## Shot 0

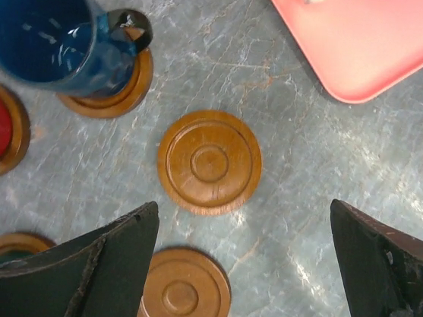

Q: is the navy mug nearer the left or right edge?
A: left
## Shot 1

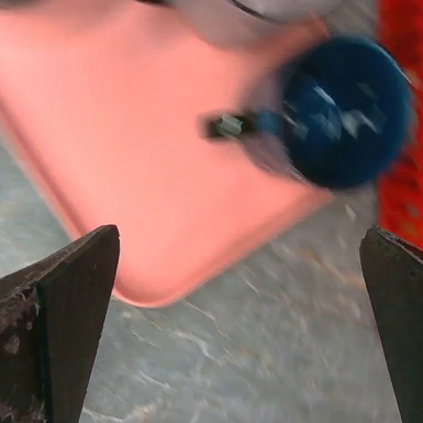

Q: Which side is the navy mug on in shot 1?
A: right
